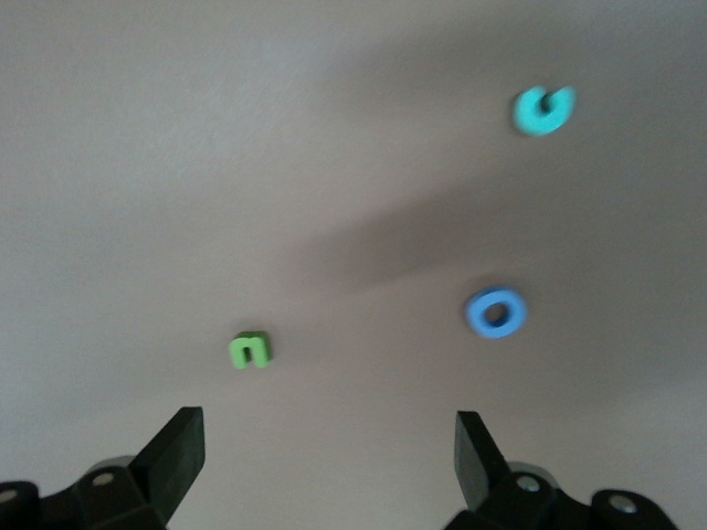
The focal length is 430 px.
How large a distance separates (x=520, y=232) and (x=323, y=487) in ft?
0.807

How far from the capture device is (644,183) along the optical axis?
23.5 centimetres

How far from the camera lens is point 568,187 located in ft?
0.782

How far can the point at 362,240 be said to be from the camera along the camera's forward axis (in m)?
0.256

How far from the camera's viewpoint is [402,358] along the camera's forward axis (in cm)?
28.7

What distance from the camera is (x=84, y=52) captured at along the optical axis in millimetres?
223

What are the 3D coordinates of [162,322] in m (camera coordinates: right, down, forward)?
(-0.130, 0.036, 0.285)

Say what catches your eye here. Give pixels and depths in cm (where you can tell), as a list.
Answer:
- teal letter (541, 108): 22.1 cm
- small green letter (251, 349): 28.8 cm
- blue ring letter (497, 313)

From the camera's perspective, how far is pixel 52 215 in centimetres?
25.9

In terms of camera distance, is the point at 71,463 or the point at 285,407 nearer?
the point at 285,407

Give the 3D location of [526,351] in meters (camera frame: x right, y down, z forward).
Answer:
(0.111, 0.054, 0.280)

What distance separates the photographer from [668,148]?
22.8cm

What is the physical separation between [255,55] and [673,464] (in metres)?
0.391

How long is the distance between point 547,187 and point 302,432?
0.235 m

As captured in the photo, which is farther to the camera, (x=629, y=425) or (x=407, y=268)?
(x=629, y=425)

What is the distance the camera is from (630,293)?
0.856 feet

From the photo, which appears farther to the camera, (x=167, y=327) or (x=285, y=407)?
(x=285, y=407)

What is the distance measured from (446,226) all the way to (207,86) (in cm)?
15.3
